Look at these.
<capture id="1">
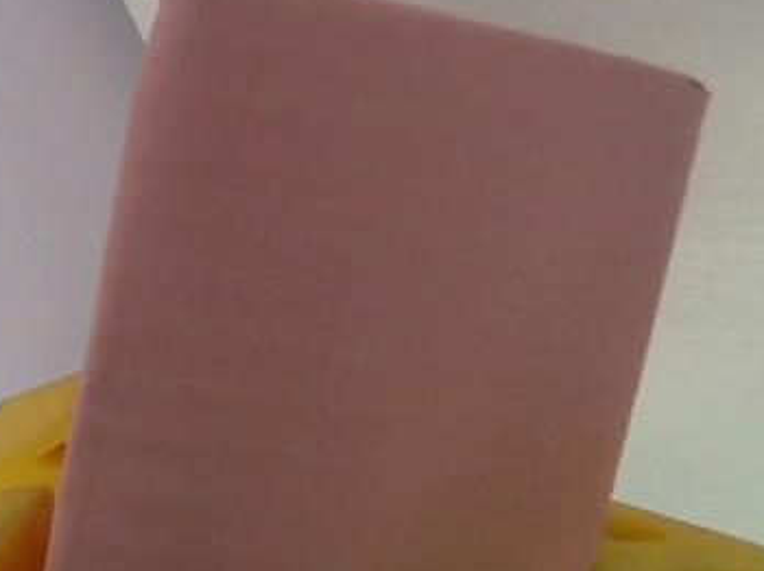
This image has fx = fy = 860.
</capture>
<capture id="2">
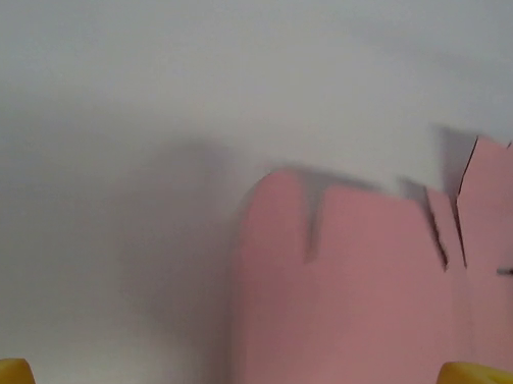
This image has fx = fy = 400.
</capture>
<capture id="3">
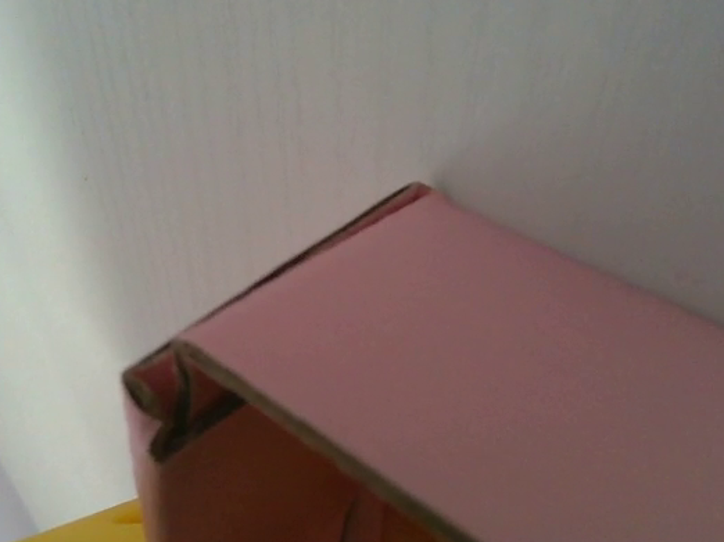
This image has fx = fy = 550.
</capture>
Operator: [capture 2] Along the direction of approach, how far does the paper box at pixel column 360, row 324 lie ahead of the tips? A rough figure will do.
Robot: around 10 cm
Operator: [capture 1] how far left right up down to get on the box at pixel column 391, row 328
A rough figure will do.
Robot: right: 1 cm and up: 3 cm
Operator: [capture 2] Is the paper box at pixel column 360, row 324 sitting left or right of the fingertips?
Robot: right
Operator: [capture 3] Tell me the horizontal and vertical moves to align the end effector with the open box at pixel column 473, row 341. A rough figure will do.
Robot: right: 2 cm and up: 4 cm
